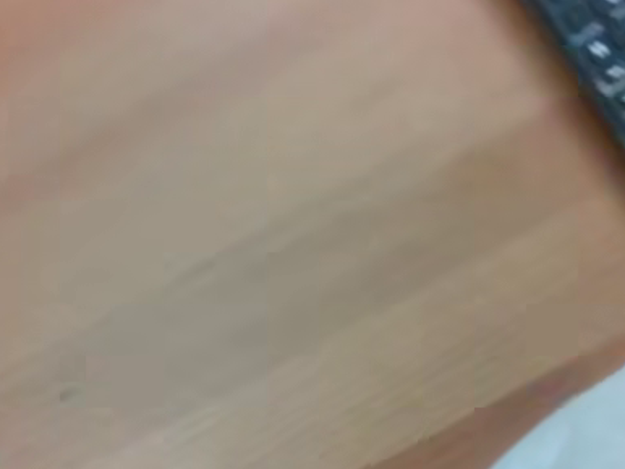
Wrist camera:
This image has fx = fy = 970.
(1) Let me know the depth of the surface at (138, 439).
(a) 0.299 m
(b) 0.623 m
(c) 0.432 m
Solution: (a) 0.299 m
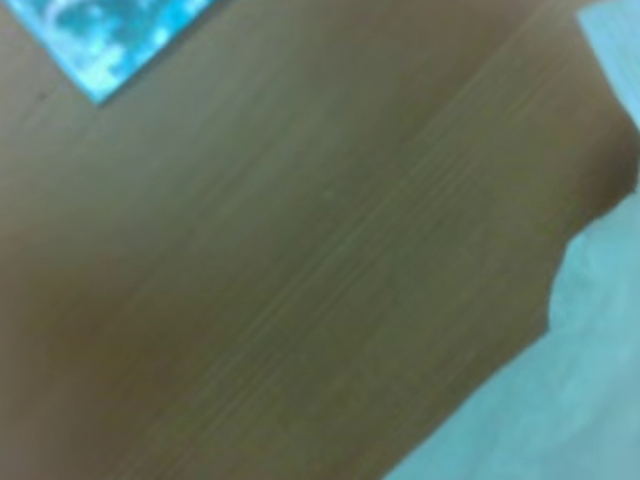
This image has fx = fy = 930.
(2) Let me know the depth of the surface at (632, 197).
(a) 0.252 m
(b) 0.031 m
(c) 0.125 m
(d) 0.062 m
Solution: (c) 0.125 m
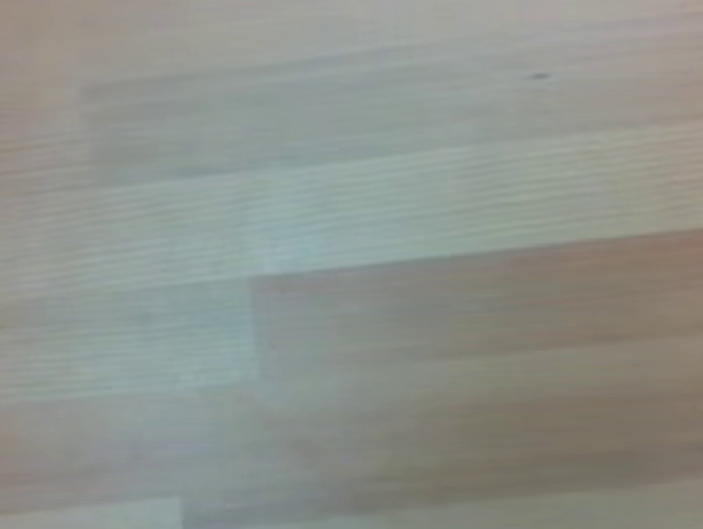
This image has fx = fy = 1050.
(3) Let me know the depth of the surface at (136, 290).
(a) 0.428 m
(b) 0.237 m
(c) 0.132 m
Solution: (a) 0.428 m
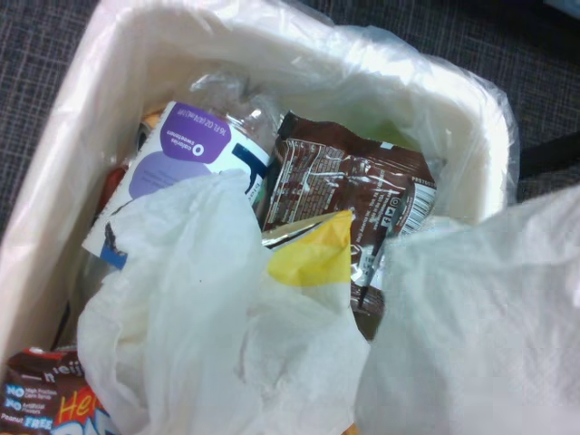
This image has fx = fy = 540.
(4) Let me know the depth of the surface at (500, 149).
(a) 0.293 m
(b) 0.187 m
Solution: (a) 0.293 m
